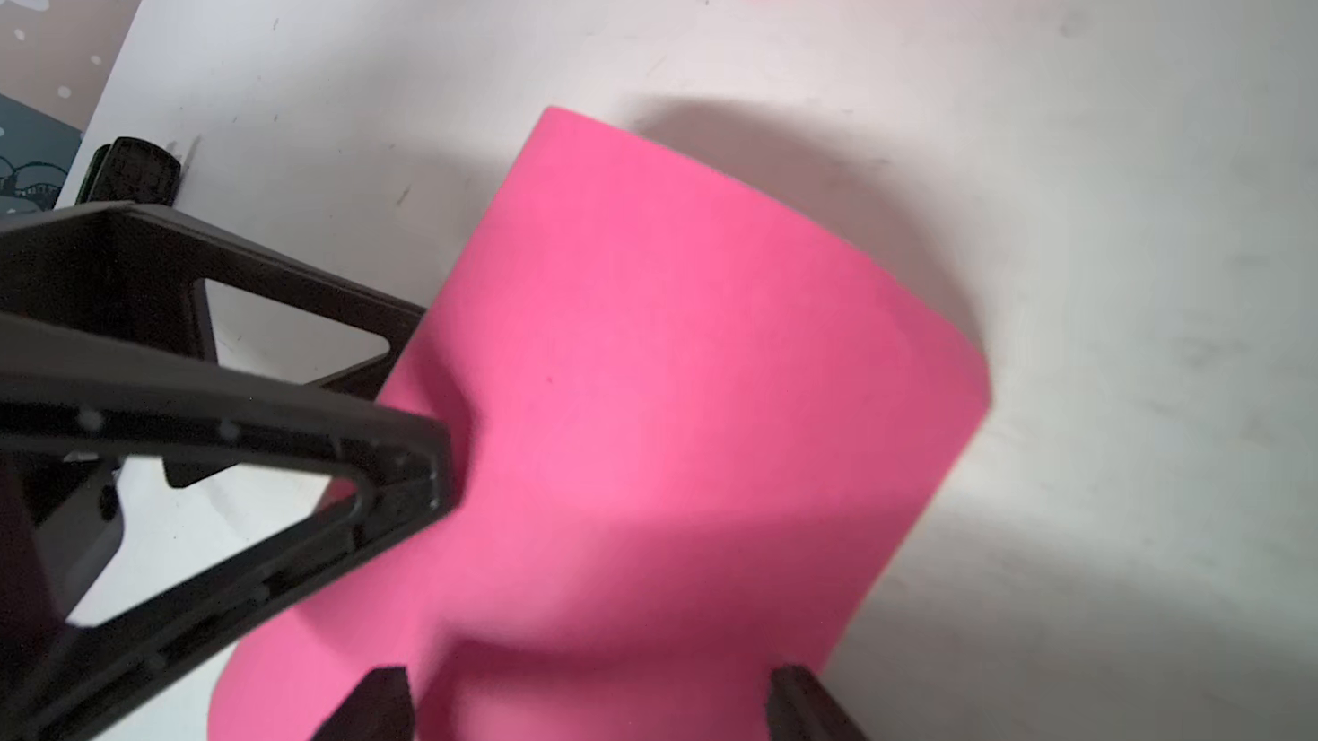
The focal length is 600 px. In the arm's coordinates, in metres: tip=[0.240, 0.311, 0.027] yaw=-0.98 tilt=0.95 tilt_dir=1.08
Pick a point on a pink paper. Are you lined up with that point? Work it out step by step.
Pink paper: pixel (577, 353)
Going straight down, the gripper lands at: (651, 679)
Offset right in the image ≈ 0.006 m, after correcting for the viewing angle (in raw pixels, the point is left of the landing spot)
Offset up in the image ≈ 0.049 m
Image right, in the arm's axes = (cos(yaw), sin(yaw)) = (cos(-0.98), sin(-0.98)) = (0.557, -0.830)
Image up, in the arm's axes = (-sin(yaw), cos(yaw)) = (0.830, 0.557)
Move = offset right × image right + offset up × image up = 0.006 × (0.557, -0.830) + 0.049 × (0.830, 0.557) = (0.044, 0.022) m
Goal = tip + move = (0.240, 0.311) + (0.044, 0.022) = (0.284, 0.333) m
Length of the move = √(0.044² + 0.022²) = 0.049 m
Lined up (within 0.02 m)? 0.049 ≥ 0.02, so no
